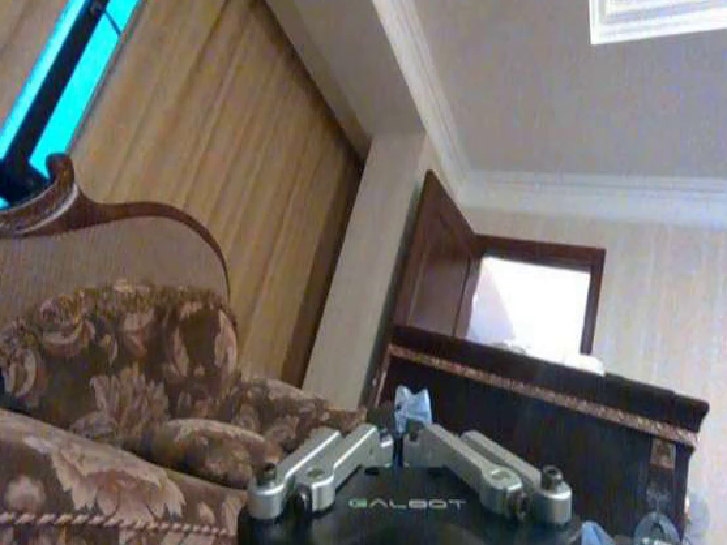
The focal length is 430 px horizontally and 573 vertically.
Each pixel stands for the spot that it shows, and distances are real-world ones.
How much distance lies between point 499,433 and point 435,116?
2.73 m

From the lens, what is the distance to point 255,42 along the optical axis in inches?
111.66

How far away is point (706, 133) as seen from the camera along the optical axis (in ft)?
8.31

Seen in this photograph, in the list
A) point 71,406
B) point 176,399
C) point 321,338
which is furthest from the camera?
point 321,338

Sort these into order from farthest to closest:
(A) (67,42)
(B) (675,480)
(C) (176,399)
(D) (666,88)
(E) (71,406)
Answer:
(D) (666,88)
(A) (67,42)
(C) (176,399)
(E) (71,406)
(B) (675,480)

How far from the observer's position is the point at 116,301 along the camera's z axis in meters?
1.36

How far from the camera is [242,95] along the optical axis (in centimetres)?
277.8

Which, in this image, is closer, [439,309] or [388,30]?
[388,30]

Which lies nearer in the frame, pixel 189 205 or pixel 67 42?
pixel 67 42

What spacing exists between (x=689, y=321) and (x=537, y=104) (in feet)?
4.71

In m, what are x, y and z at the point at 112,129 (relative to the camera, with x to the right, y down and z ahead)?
(-1.252, -0.535, 2.136)

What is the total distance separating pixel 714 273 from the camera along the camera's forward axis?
8.763 ft

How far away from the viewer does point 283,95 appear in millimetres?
3091

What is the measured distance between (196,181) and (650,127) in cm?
284.0

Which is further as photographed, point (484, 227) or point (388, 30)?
point (484, 227)

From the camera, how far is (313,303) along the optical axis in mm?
3611

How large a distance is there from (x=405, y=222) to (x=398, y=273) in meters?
0.27

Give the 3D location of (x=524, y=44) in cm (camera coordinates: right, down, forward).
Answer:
(97.2, -103.6, 255.7)

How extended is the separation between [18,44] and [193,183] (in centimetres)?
92.8

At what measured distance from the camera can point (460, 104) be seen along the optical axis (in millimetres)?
3138

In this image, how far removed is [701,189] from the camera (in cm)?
283.9

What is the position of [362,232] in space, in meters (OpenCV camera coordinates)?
(-0.012, -0.216, 3.073)

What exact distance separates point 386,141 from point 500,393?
2.72 metres
